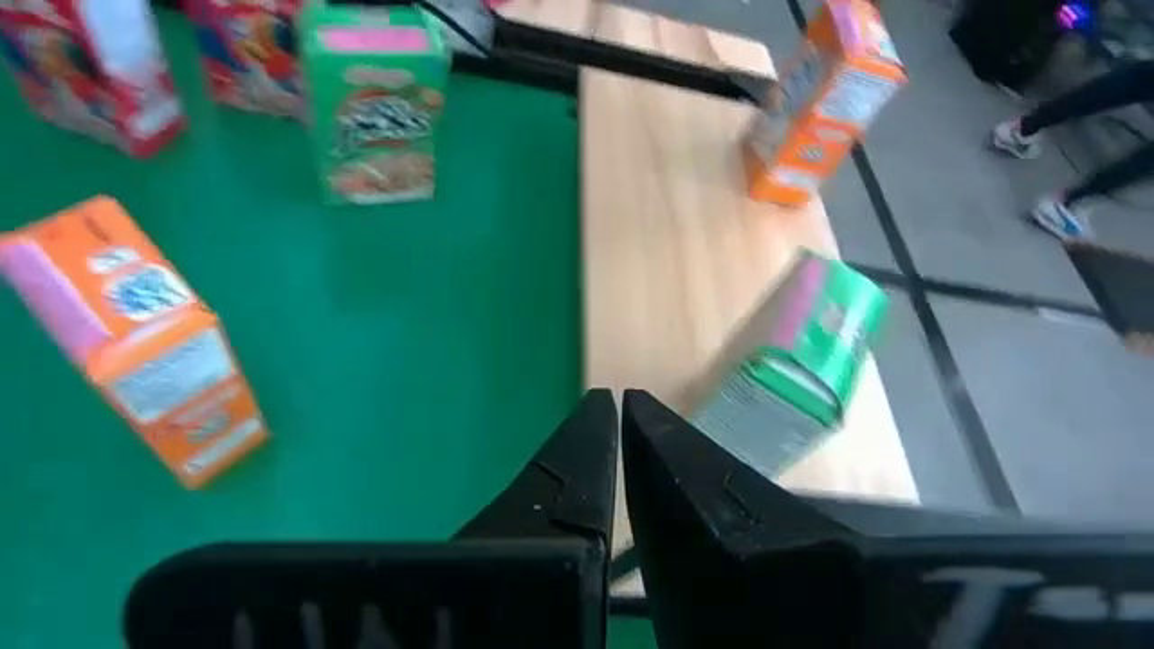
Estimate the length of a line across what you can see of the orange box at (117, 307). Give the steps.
Physical size ~ 12.9 cm
Edge pixels: (41, 220), (243, 453)
Size in the image = sqrt((243 - 41)**2 + (453 - 220)**2) = 308 px
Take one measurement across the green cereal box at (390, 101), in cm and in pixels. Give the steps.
Physical size ~ 7.4 cm
Edge pixels: (311, 101), (442, 101)
Size in the image = 442 - 311 = 131 px
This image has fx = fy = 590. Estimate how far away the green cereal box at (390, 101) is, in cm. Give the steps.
Depth = focal length * physical size / size in the image = 590 * 7.4 / 131 = 33.3 cm
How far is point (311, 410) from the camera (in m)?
0.32
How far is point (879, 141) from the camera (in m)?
2.21
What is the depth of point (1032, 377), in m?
1.67
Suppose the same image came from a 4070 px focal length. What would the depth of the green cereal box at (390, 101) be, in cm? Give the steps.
Depth = focal length * physical size / size in the image = 4070 * 7.4 / 131 = 229.9 cm
